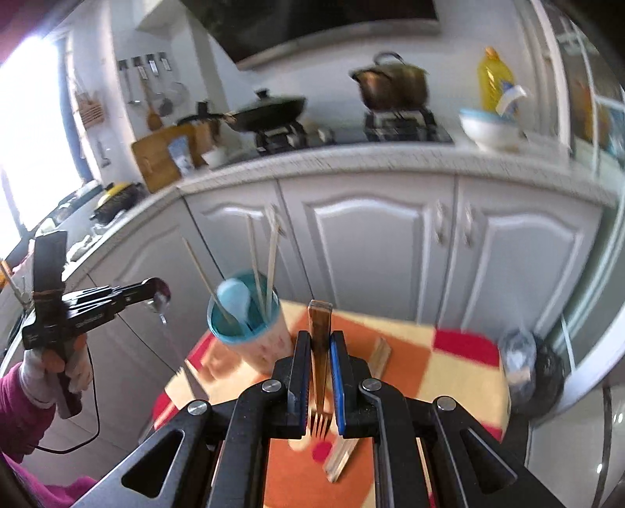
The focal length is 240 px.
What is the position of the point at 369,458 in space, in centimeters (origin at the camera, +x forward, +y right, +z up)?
(25.0, 7.4, -24.3)

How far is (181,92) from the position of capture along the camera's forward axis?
825 mm

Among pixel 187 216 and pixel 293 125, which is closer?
pixel 293 125

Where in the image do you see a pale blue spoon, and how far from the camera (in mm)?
[234, 299], 388 mm

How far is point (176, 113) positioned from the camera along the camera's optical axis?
0.873 m

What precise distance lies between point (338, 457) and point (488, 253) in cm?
54.6

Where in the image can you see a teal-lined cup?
(250,332)

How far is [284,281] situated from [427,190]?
58.3 cm

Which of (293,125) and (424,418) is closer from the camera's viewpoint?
(424,418)

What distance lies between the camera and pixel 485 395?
26.2 centimetres

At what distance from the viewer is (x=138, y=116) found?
2.289 ft

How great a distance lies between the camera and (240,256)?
0.881 m

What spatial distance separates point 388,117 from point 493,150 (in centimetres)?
39.8

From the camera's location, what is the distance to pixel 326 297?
839 millimetres

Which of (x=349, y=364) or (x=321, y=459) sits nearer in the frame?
(x=349, y=364)

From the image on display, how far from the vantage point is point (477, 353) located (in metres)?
0.319

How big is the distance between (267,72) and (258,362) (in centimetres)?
120.9

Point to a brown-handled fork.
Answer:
(320,324)

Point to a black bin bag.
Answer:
(543, 371)

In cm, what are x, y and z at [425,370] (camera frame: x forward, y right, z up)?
(33.1, 17.5, -14.6)

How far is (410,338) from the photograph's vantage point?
0.381 meters
